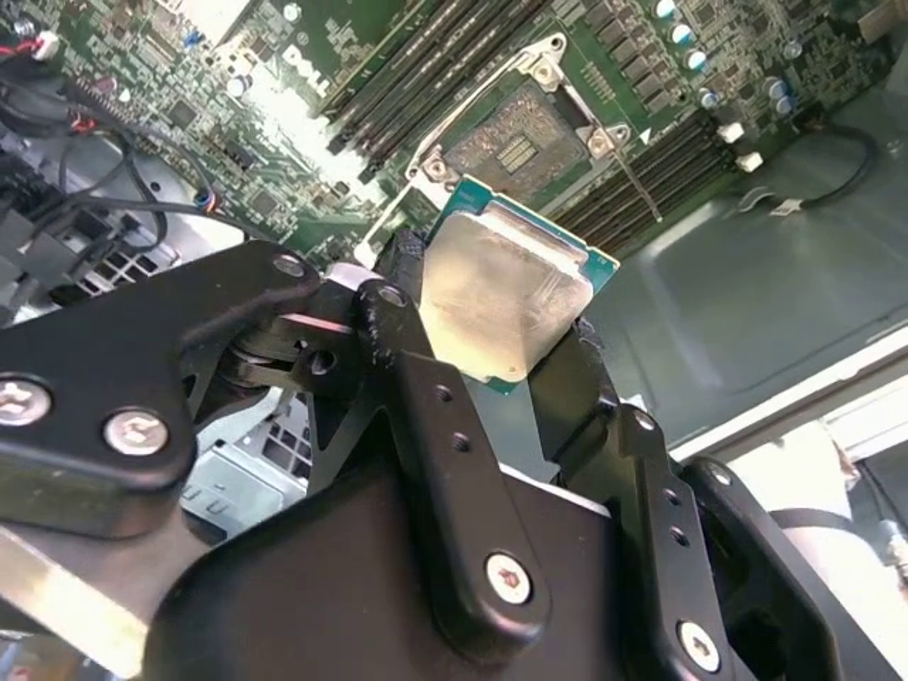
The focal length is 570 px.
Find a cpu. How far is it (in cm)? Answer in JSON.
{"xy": [504, 291], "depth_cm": 14.0}
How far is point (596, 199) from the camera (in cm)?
30.5
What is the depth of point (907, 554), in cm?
35.6
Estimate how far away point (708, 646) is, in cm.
6.7
